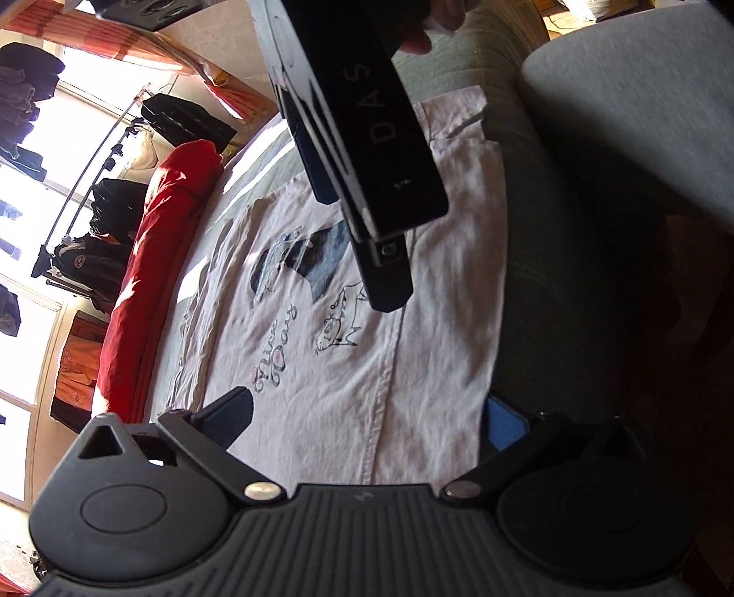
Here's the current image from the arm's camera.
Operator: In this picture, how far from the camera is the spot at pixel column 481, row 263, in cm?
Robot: Estimated at 15.7 centimeters.
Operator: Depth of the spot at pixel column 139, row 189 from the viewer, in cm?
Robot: Depth: 179.1 centimeters.
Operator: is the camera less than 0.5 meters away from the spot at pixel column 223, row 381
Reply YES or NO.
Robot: YES
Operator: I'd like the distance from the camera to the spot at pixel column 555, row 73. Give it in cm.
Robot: Approximately 18.0 centimeters.
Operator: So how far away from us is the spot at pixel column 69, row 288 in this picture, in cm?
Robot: 144.4 centimeters from the camera.
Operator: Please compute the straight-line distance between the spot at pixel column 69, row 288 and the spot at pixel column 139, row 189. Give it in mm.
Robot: My estimate is 787 millimeters.
